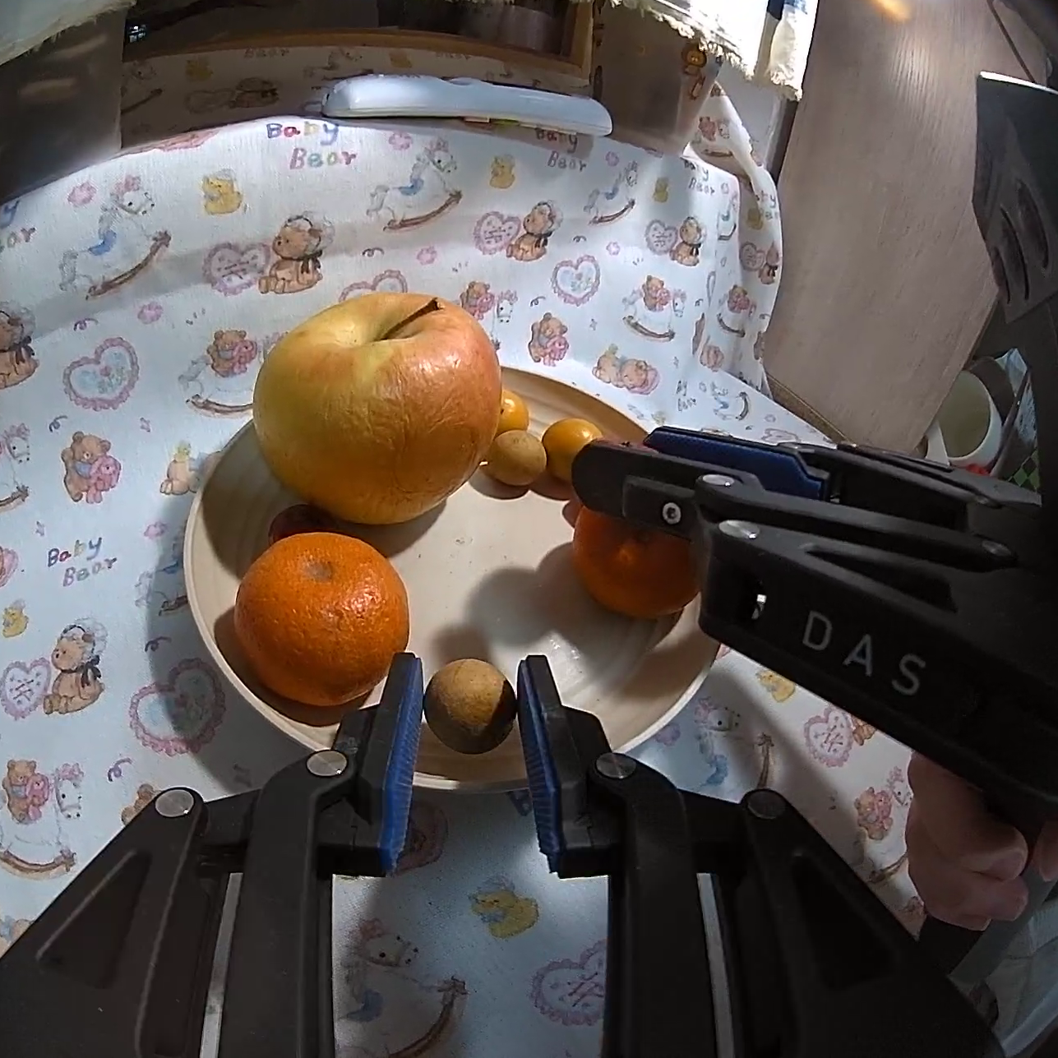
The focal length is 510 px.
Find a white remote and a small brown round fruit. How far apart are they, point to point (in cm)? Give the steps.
White remote: pixel (467, 105), depth ≈ 15.8 cm
Small brown round fruit: pixel (471, 705), depth ≈ 11.2 cm
Difference in the image plane ≈ 22.4 cm
Depth difference = 15.8 - 11.2 = 4.6 cm
Straight-line distance = sqrt(difference in the image plane^2 + depth difference^2) = sqrt(22.4^2 + 4.6^2) = 22.9 cm
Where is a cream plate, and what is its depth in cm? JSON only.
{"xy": [467, 565], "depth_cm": 18.2}
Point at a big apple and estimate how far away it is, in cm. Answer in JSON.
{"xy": [376, 409], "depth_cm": 13.7}
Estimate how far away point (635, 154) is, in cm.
22.2
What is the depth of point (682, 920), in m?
0.04
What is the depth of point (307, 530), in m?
0.16
